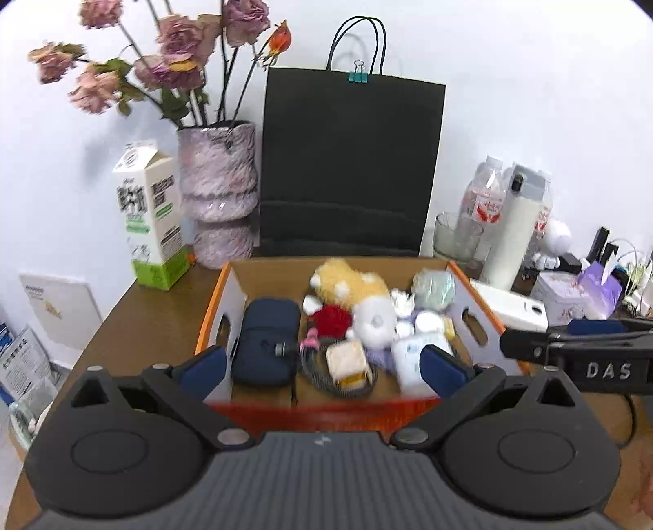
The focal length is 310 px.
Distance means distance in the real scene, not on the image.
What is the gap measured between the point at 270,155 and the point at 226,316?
225 mm

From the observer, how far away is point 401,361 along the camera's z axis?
29.7 cm

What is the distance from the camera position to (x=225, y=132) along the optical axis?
373 mm

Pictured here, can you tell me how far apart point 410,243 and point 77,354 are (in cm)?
117.6

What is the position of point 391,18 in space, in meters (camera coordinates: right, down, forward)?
(0.110, -0.416, 0.359)

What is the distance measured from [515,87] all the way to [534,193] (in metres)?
0.225

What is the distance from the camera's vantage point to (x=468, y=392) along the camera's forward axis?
0.076 m

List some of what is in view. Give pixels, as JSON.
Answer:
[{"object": "coiled black cable", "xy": [326, 370]}]

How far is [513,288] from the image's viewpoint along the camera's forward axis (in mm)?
501

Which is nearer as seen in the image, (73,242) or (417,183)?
(417,183)

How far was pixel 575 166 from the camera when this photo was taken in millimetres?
459

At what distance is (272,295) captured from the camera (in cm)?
42.6

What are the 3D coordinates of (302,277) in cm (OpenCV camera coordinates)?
(-2.9, 0.5, 41.7)

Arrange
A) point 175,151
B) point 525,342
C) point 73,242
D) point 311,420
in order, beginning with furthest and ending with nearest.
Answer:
point 73,242, point 175,151, point 311,420, point 525,342

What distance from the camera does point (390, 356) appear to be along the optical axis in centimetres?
34.0

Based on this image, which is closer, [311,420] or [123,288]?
[311,420]

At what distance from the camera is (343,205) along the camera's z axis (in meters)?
0.437

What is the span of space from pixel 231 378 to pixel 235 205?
0.838 feet
